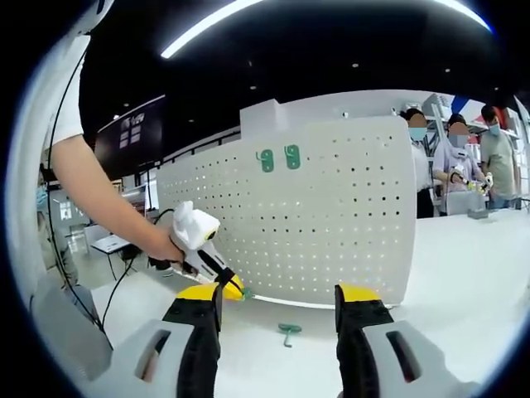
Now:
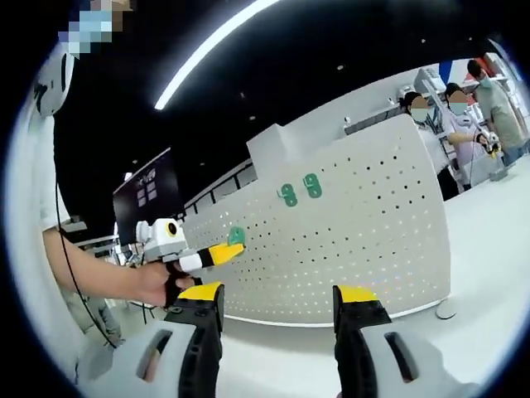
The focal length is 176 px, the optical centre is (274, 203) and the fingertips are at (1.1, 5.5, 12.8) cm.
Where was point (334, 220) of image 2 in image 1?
[305, 196]
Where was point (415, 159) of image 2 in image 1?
[399, 160]
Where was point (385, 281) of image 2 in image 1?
[341, 269]
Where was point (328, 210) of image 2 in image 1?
[302, 184]
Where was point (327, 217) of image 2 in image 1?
[299, 191]
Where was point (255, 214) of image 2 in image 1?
[229, 172]
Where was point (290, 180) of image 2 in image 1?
[272, 147]
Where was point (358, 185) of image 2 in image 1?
[336, 168]
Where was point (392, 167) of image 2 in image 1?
[374, 161]
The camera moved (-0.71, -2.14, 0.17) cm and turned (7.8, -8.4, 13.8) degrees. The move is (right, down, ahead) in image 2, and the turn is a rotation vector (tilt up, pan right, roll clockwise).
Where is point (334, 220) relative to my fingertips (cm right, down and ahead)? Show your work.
Match in image 1: (305, 196)
Lens distortion: too large to triangulate
Depth by eye ≈ 29.9 cm
Right of the camera ≈ 10.6 cm
Down from the camera ≈ 3.1 cm
Offset = (right, down, depth) - fingertips = (10.6, 3.1, 29.9) - (1.1, 5.5, 12.8) = (9.5, -2.4, 17.1) cm
Between the fingers? no
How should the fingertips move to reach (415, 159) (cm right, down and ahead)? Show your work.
Match in image 1: (399, 160)
Lens distortion: too large to triangulate
Depth by eye ≈ 21.2 cm
Right of the camera ≈ 23.0 cm
Down from the camera ≈ -7.1 cm
Offset = (right, down, depth) - fingertips = (23.0, -7.1, 21.2) - (1.1, 5.5, 12.8) = (21.9, -12.6, 8.4) cm
Between the fingers? no
